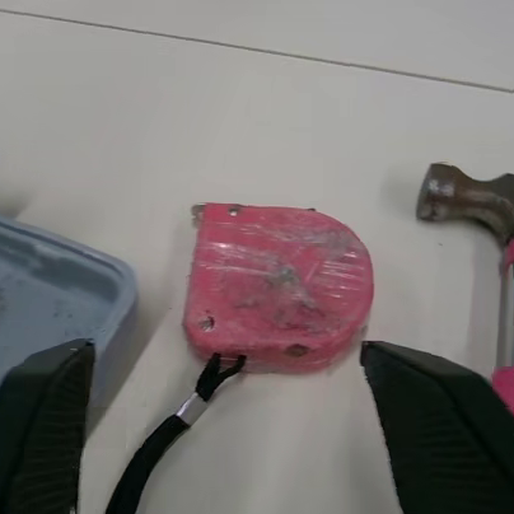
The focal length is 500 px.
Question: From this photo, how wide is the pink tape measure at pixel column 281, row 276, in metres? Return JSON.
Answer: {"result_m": 0.055}

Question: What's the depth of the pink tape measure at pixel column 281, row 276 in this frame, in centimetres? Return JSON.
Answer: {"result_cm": 15.4}

